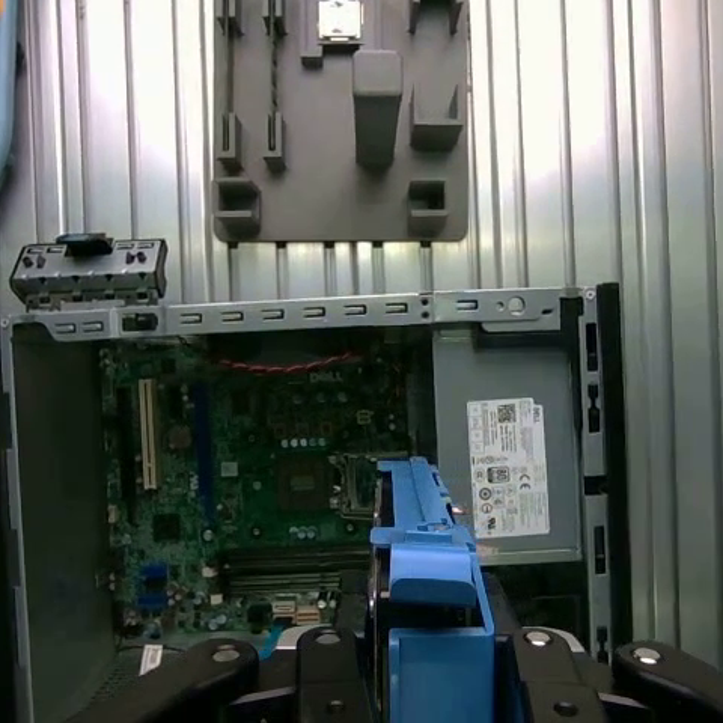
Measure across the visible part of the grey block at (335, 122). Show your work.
Real size ≈ 19.9 cm
Edge pixels: (214, 122), (467, 122)
Size in pixels = 467 - 214 = 253 px
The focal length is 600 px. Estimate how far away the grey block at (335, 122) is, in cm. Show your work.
Depth = focal length · real size / size in pixels = 600 · 19.9 / 253 = 47.2 cm
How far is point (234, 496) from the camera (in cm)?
47.1
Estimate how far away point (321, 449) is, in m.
0.470
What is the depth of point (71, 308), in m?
0.364
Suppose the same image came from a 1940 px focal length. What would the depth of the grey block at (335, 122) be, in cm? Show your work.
Depth = focal length · real size / size in pixels = 1940 · 19.9 / 253 = 152.6 cm
